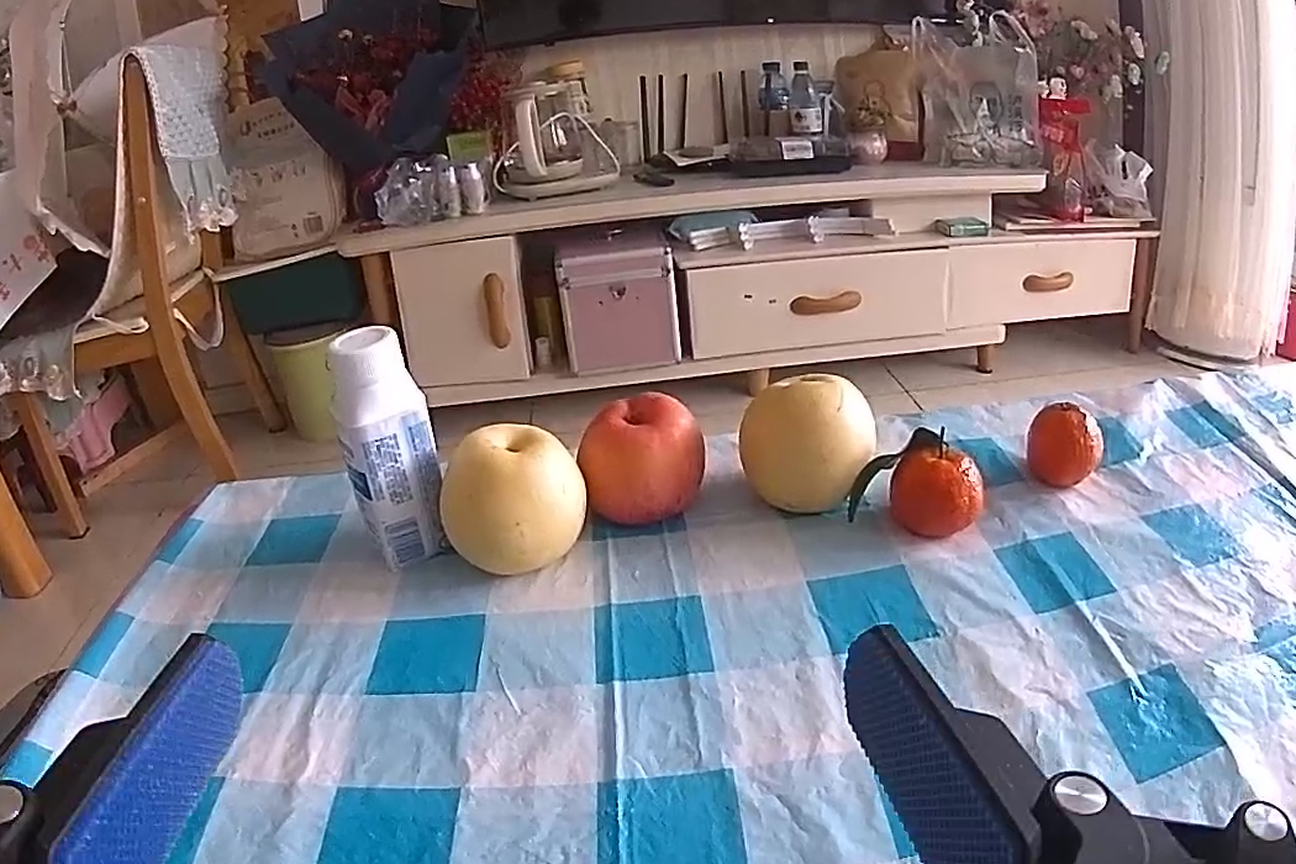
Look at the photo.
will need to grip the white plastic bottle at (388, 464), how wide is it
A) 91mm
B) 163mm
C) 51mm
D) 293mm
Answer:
C
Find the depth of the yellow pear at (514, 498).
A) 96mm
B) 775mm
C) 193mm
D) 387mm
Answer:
D
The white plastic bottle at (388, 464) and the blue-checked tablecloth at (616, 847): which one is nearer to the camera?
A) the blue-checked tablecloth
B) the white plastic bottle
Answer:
A
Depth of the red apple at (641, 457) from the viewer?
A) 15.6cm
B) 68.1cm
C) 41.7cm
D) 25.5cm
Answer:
C
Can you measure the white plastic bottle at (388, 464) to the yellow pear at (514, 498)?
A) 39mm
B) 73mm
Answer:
B
